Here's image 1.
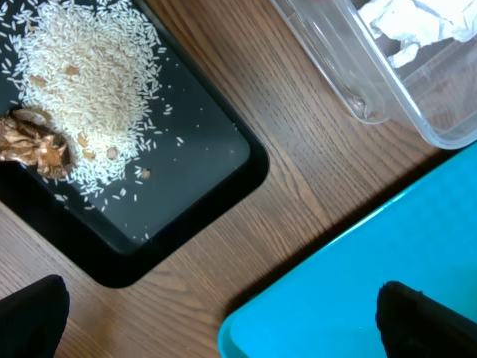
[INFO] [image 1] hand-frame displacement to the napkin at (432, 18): right by 5.9 inches, up by 2.9 inches, forward by 7.4 inches
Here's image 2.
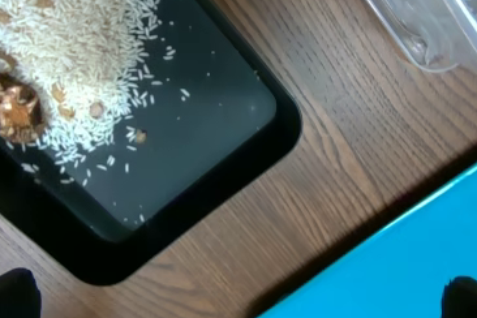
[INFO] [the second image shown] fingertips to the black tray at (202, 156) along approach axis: 7.7 inches
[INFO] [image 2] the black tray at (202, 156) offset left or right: left by 1.1 inches
